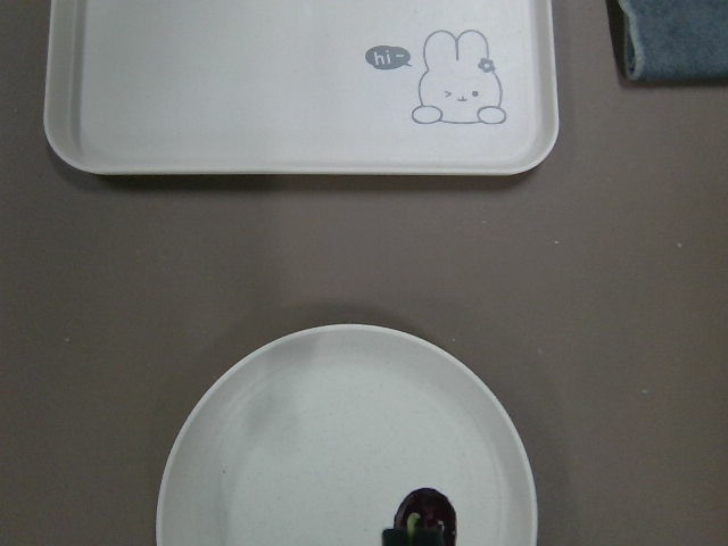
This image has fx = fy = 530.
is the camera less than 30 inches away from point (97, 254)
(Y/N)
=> Y
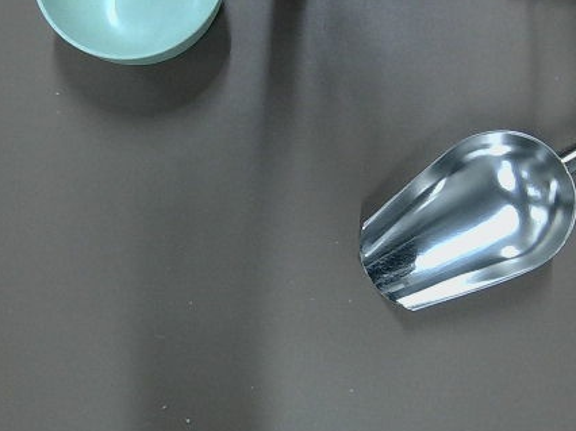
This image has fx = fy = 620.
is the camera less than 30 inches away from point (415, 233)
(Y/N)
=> Y
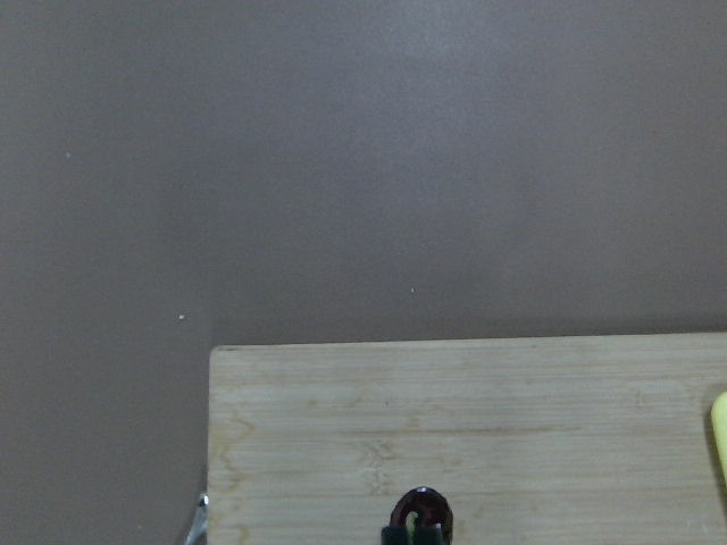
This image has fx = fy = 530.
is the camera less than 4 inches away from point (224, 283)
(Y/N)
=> N
